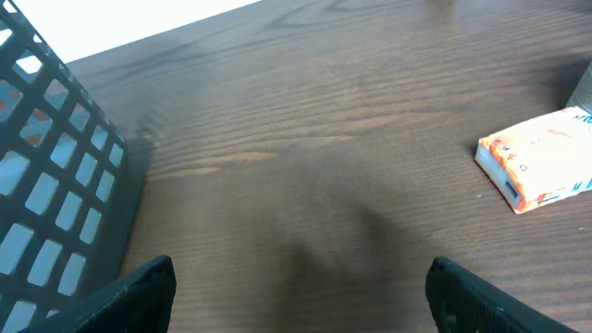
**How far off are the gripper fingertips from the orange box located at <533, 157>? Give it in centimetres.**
18.8 cm

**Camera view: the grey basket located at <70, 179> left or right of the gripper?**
Left

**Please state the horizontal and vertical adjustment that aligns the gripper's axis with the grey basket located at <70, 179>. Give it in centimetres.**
16.0 cm to the left / 2.8 cm down

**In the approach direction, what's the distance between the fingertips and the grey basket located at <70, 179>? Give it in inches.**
4.5 in

